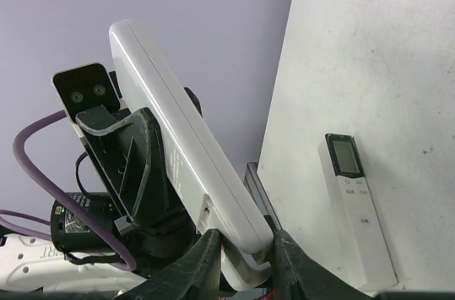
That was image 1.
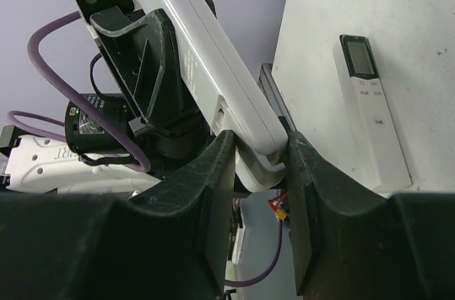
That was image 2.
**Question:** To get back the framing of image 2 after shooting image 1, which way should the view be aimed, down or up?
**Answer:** down

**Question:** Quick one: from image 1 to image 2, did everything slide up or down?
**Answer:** up

